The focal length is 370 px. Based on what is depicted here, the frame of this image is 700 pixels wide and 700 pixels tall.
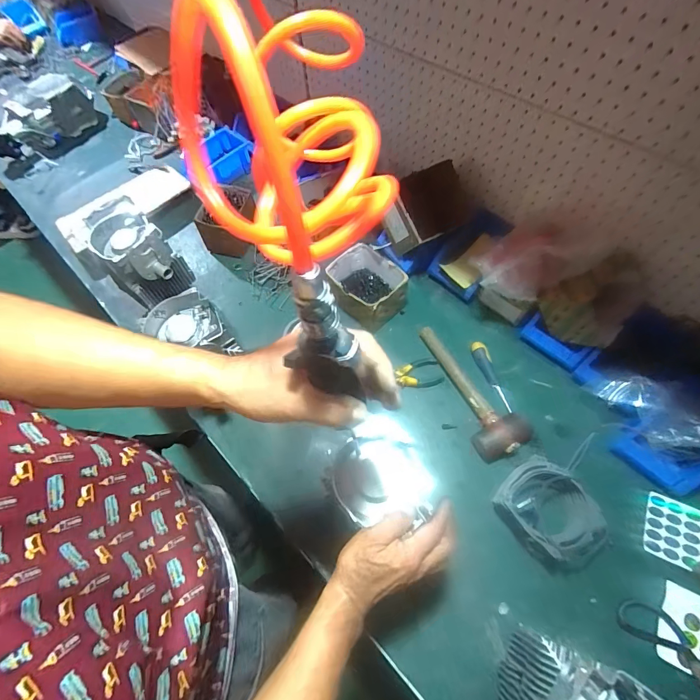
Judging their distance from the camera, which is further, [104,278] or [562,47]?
[104,278]

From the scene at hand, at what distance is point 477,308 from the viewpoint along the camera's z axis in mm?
820

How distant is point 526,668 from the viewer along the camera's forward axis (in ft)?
1.69

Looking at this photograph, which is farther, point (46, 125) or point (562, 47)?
point (46, 125)

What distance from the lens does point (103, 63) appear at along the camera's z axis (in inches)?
51.35

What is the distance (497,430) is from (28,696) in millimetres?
632

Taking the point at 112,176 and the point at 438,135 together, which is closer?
the point at 438,135

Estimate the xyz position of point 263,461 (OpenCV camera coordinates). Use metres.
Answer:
(-0.162, 0.208, 0.694)

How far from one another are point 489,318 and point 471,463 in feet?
1.03

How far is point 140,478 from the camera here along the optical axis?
0.30m

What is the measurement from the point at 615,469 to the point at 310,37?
2.547ft

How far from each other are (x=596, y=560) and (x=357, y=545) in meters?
0.43

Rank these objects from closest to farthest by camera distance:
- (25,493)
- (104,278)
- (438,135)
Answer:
(25,493), (438,135), (104,278)

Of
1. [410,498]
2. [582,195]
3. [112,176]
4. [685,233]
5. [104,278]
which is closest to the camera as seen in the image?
[410,498]

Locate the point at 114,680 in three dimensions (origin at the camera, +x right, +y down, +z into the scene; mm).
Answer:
(-124, 174, 196)

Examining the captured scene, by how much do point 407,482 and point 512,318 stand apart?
440 millimetres

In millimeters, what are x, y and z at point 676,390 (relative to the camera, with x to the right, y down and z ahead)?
(536, 67, 610)

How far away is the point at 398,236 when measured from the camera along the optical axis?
80.6 centimetres

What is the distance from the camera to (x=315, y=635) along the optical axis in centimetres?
36.1

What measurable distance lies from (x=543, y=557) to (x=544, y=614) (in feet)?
0.25

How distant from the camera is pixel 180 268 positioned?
31.07 inches

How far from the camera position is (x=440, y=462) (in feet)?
2.28

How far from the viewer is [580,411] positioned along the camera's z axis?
2.196ft
